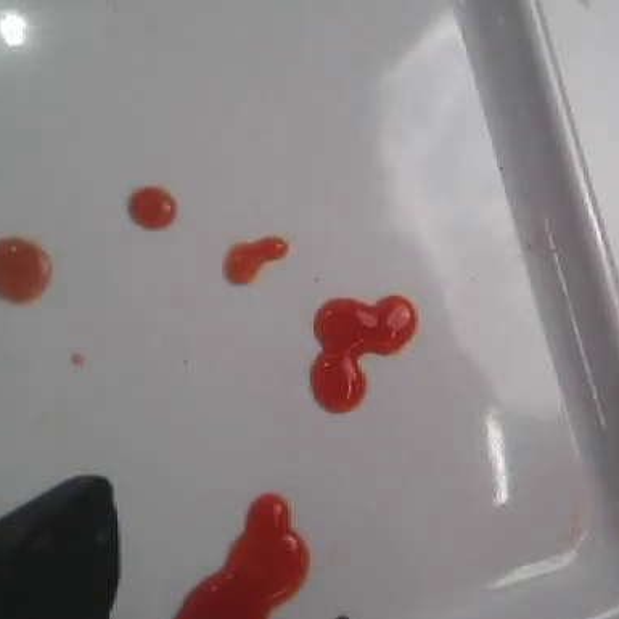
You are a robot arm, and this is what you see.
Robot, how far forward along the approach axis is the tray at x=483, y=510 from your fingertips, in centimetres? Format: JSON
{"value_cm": 5.7}
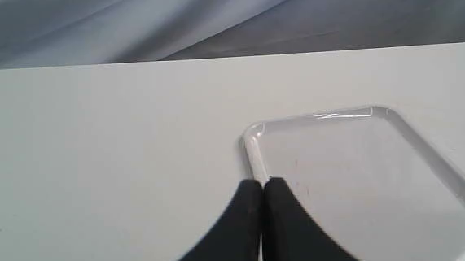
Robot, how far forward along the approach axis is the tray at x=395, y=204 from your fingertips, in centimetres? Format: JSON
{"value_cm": 21.4}
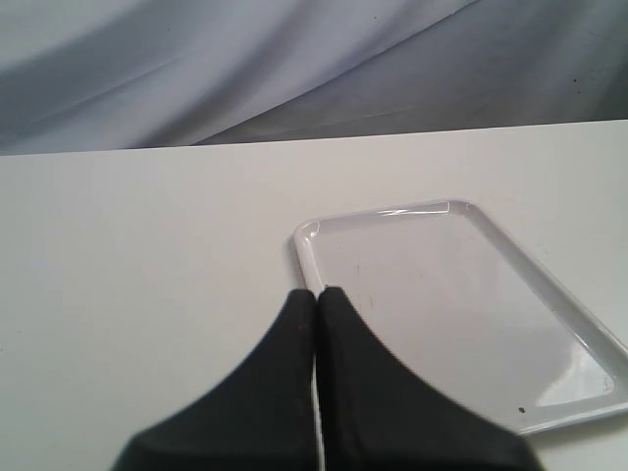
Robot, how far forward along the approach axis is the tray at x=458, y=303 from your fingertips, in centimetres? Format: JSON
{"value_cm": 23.0}
